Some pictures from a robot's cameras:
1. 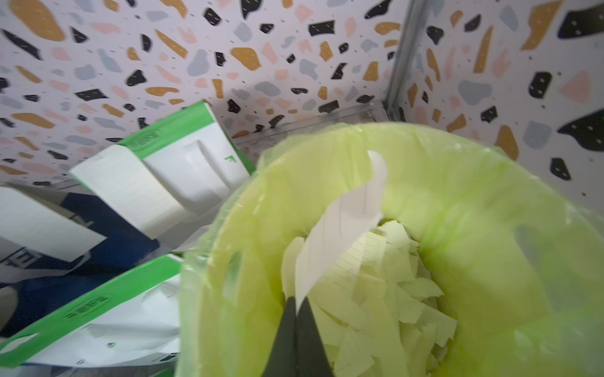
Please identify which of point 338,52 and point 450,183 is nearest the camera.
Point 450,183
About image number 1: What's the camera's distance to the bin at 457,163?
6.9 inches
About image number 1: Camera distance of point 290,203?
9.1 inches
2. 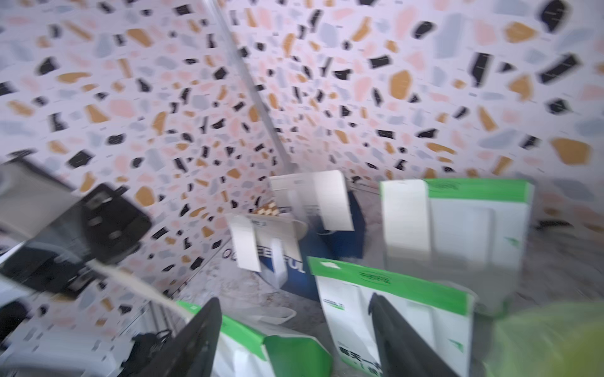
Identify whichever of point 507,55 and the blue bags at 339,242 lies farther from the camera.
The blue bags at 339,242
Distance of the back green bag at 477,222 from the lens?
12.9 inches
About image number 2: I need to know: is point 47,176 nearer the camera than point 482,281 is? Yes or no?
Yes
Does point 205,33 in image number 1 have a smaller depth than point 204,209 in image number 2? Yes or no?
Yes
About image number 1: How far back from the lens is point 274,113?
22.2 inches
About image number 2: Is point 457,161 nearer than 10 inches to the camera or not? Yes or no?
No
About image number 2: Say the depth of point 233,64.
32.1 inches
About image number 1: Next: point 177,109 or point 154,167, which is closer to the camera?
Point 154,167
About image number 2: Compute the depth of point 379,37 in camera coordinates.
18.5 inches
